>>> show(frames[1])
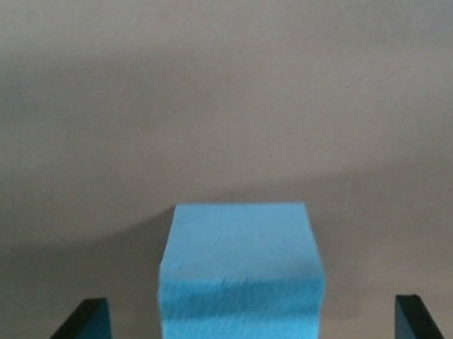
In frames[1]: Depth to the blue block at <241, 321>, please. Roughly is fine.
17 cm
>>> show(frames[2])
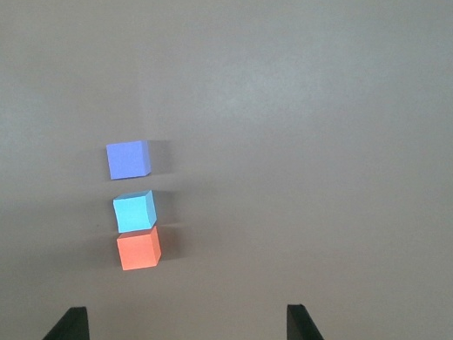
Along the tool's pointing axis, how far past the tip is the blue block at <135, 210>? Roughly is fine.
43 cm
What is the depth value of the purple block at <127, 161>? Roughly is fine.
57 cm
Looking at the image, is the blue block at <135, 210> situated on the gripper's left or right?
left
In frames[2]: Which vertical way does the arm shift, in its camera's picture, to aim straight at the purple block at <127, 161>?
up
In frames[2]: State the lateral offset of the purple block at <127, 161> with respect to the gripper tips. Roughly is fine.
13 cm left
